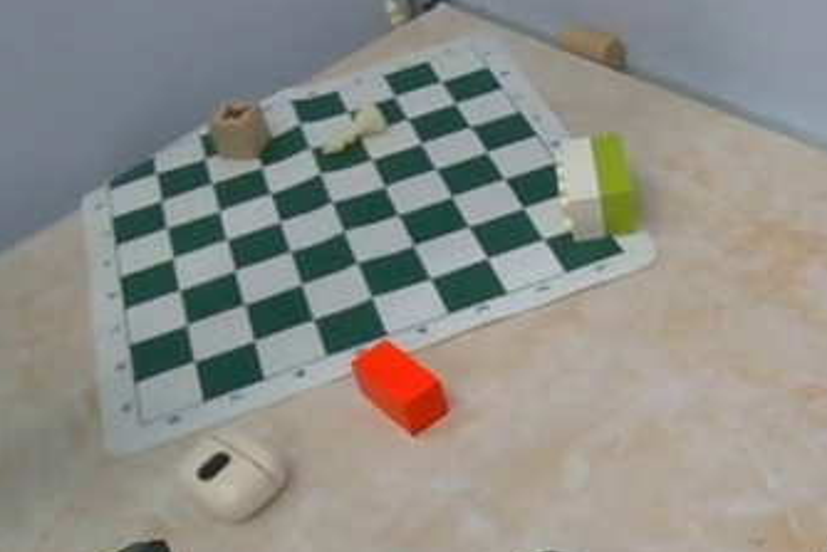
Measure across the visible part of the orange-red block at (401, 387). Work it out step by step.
Real size ≈ 5.4 cm
Edges: (366, 352), (434, 420)
Size in the image = √((434 − 366)² + (420 − 352)²) = 96 px
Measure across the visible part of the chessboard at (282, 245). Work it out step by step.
Real size ≈ 32.6 cm
Edges: (91, 316), (559, 145)
Size in the image = √((559 − 91)² + (316 − 145)²) = 498 px
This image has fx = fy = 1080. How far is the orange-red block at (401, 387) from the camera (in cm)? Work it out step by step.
Distance from the camera = focal length × real size / size in the image = 1080 × 5.4 / 96 = 60.8 cm
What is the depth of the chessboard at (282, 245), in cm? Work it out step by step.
Distance from the camera = focal length × real size / size in the image = 1080 × 32.6 / 498 = 70.7 cm
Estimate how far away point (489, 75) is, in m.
0.811
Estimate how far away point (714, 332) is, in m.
0.586
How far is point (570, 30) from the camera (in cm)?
83.6
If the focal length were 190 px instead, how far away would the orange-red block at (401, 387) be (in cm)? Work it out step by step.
Distance from the camera = focal length × real size / size in the image = 190 × 5.4 / 96 = 10.7 cm
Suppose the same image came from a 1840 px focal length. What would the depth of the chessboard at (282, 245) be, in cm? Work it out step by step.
Distance from the camera = focal length × real size / size in the image = 1840 × 32.6 / 498 = 120.4 cm
